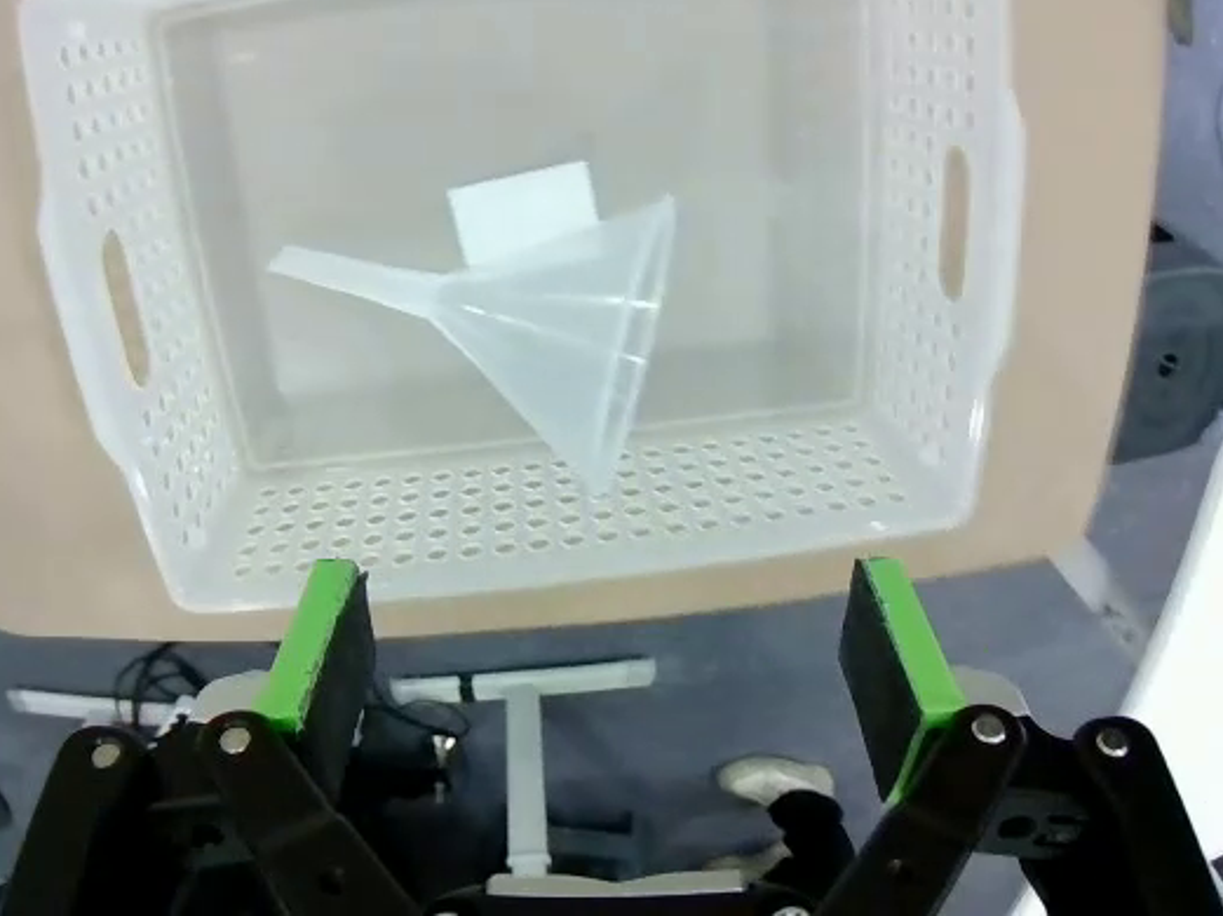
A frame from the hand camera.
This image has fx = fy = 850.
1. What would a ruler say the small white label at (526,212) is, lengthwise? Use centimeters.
About 5 cm
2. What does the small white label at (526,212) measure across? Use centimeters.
About 3 cm
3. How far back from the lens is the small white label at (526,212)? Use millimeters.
About 300 mm
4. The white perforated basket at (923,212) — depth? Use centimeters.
About 28 cm
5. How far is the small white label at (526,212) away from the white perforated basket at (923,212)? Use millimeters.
About 141 mm
